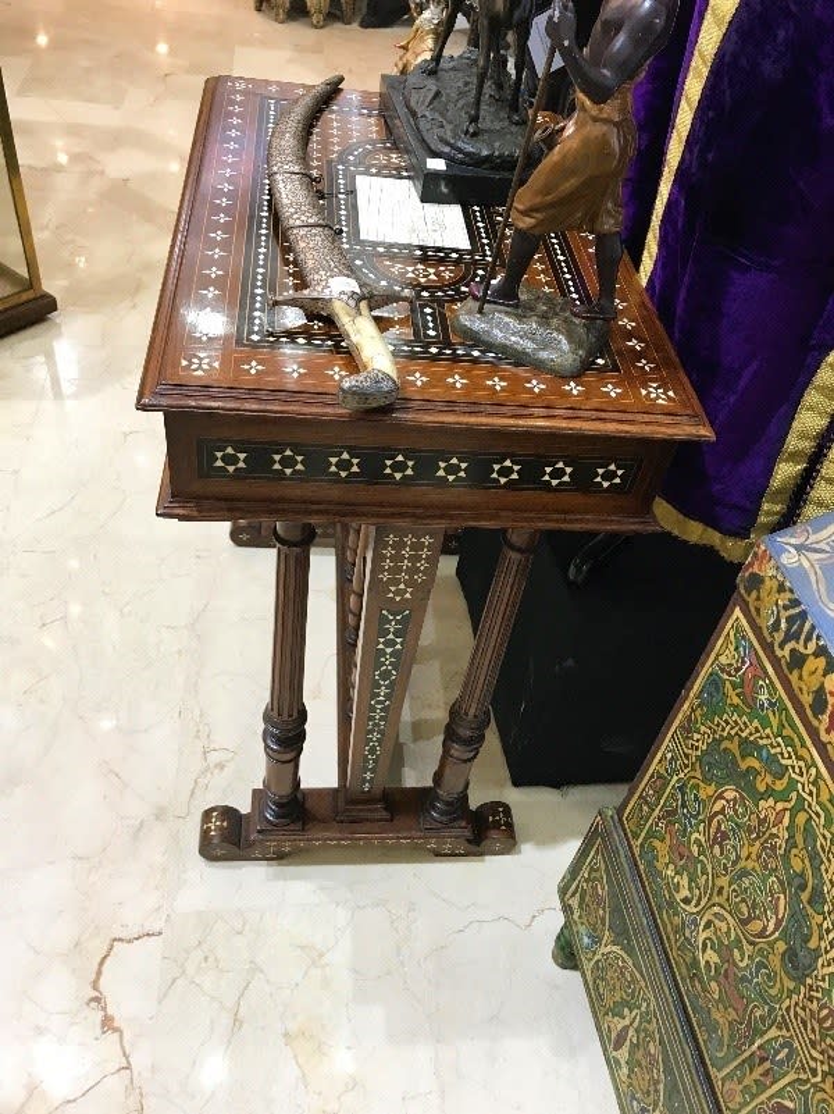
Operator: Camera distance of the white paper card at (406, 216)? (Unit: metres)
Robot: 1.59
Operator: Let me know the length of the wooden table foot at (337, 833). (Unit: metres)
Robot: 0.45
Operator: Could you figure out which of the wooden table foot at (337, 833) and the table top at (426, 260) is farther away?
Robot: wooden table foot
